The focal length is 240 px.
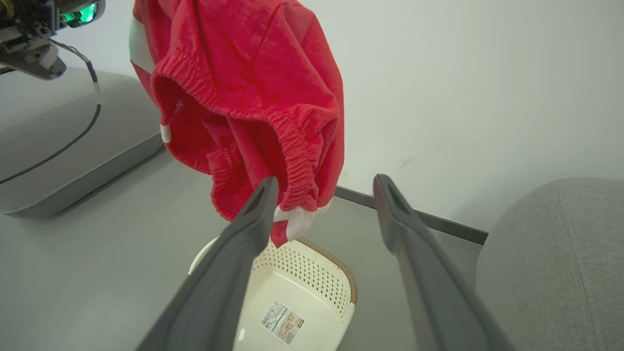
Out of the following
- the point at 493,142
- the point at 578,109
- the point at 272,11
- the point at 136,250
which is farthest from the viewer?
the point at 136,250

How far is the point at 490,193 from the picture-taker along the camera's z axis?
1.607 feet

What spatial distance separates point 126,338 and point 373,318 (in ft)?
1.656

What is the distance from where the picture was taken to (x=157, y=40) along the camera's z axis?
134 mm

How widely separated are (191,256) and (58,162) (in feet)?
1.810

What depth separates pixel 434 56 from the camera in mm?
403

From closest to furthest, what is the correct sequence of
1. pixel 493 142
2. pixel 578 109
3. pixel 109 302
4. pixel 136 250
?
1. pixel 578 109
2. pixel 493 142
3. pixel 109 302
4. pixel 136 250

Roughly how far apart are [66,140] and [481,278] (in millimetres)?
1137

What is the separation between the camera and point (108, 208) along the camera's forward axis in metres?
0.783

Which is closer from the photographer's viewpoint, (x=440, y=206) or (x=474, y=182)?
(x=474, y=182)

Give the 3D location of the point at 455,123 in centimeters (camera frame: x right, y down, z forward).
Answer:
(26.9, -9.8, 44.7)

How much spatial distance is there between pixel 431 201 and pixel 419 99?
25.5cm

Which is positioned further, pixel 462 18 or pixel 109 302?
pixel 109 302

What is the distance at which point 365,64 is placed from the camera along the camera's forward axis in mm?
473

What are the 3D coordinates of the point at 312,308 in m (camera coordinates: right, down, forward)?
(0.003, 0.277, 0.501)

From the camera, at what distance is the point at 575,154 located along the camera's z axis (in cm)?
37.2

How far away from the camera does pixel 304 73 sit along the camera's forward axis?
0.141m

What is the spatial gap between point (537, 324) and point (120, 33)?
1.223 metres

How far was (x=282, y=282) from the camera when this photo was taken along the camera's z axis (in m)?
0.549

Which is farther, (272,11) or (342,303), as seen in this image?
(342,303)

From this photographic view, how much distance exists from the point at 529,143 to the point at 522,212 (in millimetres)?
151

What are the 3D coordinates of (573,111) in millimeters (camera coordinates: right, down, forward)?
(396, -96, 343)

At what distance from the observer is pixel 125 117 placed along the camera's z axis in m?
0.846
